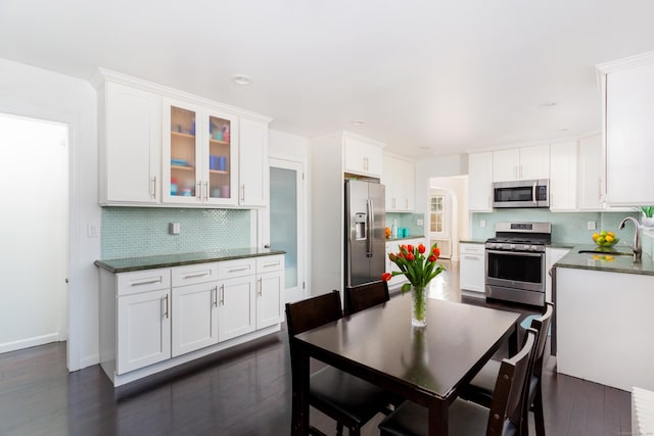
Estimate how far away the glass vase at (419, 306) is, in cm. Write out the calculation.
Edge pixels: (419, 288), (418, 327)
Actual size ~ 20.9 cm
Size in pixels = sqrt((419 - 418)**2 + (327 - 288)**2) = 39 px
Focal length ~ 310 px
Distance from the camera = focal length * actual size / size in pixels = 310 * 20.9 / 39 = 166.1 cm
